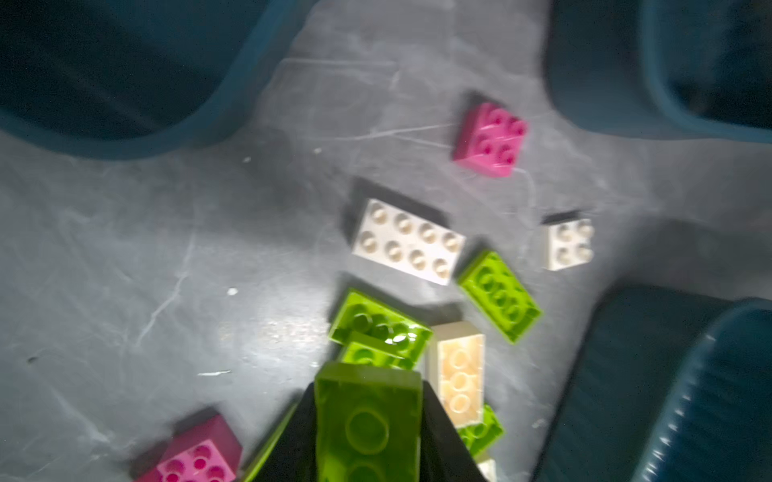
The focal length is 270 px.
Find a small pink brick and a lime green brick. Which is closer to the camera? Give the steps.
Small pink brick: pixel (494, 131), depth ≈ 15.8 cm
Lime green brick: pixel (368, 399), depth ≈ 6.8 cm
Comparison: 6.8 < 15.8
Closer to the camera: lime green brick
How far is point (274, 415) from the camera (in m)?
0.181
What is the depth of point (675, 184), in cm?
21.6
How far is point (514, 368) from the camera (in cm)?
21.5
